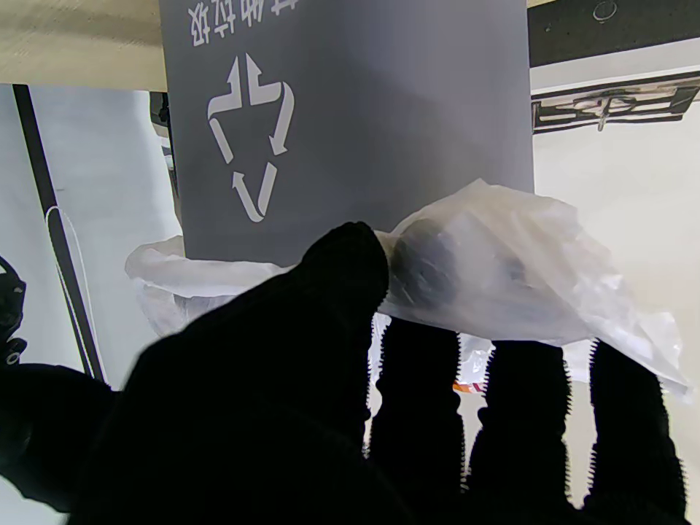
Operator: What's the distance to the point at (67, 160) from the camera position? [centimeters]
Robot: It's about 113.4 cm away.
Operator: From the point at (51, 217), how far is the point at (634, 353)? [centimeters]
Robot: About 137.2 cm, straight-line.
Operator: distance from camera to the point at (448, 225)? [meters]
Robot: About 0.112 m from the camera.
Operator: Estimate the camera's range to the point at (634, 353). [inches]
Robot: Its depth is about 4.1 in.
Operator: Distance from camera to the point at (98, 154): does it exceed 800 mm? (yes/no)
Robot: yes
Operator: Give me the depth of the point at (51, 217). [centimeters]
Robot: Around 113.4 cm.
